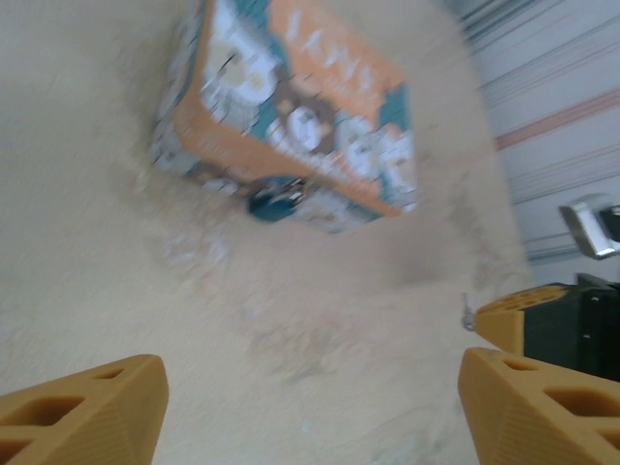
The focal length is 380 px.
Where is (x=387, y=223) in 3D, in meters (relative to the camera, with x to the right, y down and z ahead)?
(0.081, -0.009, 0.381)

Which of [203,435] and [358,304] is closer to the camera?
[203,435]

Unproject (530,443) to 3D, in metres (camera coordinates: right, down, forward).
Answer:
(0.039, 0.037, 0.066)

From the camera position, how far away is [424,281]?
400 millimetres

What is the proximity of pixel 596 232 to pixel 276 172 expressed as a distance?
8.44 inches

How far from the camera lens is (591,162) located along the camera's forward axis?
2.096 ft

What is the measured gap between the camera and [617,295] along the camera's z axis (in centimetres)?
24.2

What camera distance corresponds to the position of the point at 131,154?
8.75 inches

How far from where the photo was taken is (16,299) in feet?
0.559

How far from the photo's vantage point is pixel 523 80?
0.712 meters

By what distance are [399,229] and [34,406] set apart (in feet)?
1.170

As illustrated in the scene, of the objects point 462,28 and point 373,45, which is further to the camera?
point 462,28

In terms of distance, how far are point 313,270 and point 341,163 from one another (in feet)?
0.320

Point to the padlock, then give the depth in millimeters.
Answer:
(274, 201), 252 millimeters

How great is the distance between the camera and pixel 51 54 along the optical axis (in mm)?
206

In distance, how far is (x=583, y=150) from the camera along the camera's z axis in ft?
2.121

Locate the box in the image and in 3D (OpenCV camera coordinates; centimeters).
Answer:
(291, 107), at (-0.9, -7.1, 21.6)

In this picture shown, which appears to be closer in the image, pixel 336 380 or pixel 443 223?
pixel 336 380

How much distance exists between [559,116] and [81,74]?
2.455 feet
